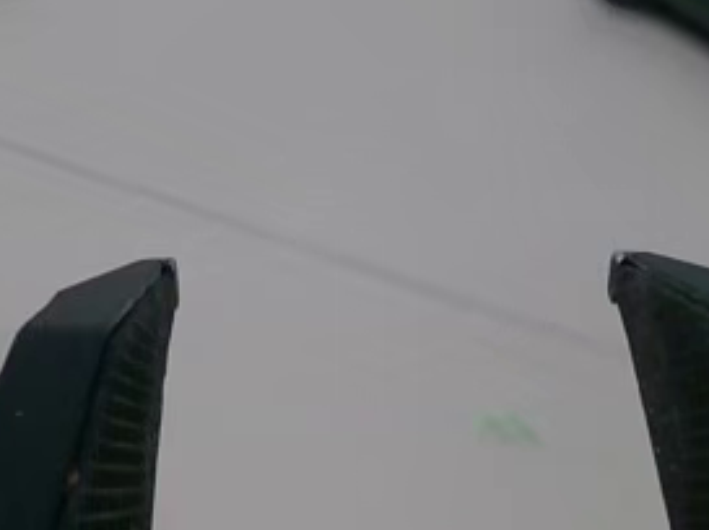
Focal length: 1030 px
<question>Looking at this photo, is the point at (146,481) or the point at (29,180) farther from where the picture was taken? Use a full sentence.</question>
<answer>Comparing the point at (29,180) and the point at (146,481), the more distant object is the point at (29,180).</answer>
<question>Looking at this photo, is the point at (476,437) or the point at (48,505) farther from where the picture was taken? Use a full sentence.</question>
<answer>Comparing the point at (48,505) and the point at (476,437), the more distant object is the point at (476,437).</answer>
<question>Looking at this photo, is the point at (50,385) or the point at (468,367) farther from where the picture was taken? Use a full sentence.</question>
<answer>Comparing the point at (468,367) and the point at (50,385), the more distant object is the point at (468,367).</answer>
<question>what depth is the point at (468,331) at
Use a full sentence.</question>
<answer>Along the camera's viewing axis, the point at (468,331) is 31.2 cm out.</answer>
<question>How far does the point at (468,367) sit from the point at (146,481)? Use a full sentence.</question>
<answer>The distance separating the point at (146,481) and the point at (468,367) is roughly 22.1 cm.</answer>
